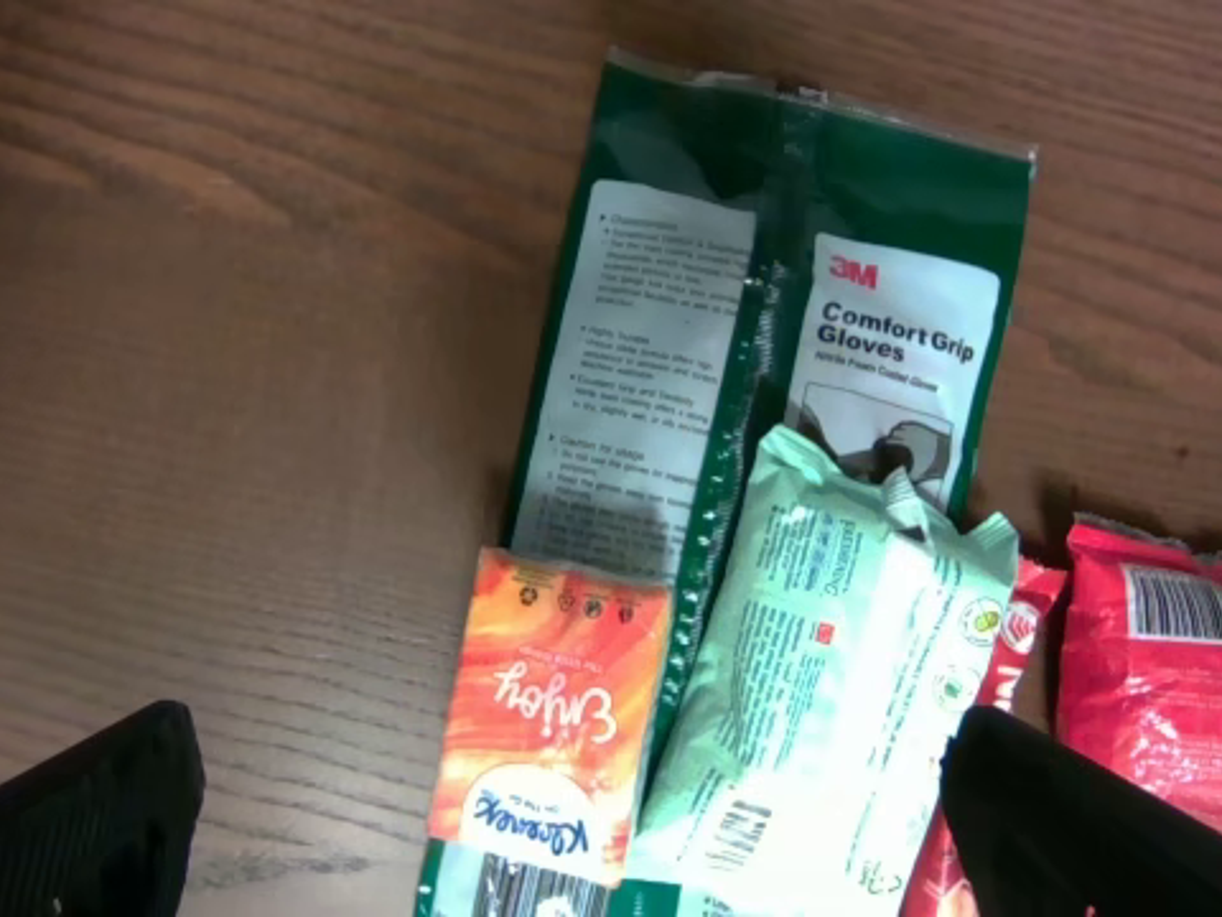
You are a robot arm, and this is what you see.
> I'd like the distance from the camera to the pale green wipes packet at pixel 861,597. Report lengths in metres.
Around 0.215 m.
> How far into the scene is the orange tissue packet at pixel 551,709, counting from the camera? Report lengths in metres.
The camera is 0.203 m from the orange tissue packet at pixel 551,709.
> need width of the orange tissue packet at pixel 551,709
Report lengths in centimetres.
About 5.0 cm, judging by the image.
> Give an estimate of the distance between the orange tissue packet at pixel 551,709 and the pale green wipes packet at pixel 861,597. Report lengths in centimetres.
It's about 8.5 cm.
